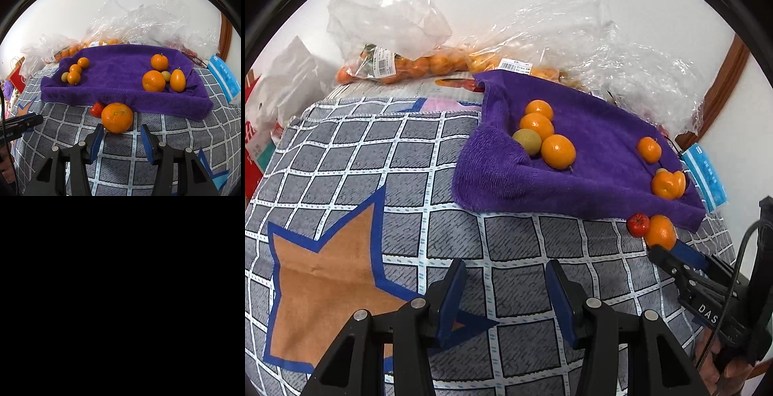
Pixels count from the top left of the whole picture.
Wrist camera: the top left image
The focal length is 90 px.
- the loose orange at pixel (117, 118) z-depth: 10.8 centimeters
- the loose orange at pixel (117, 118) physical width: 4.1 centimeters
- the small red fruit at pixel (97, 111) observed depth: 12.7 centimeters
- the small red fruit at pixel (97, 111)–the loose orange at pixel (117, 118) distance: 3.5 centimeters
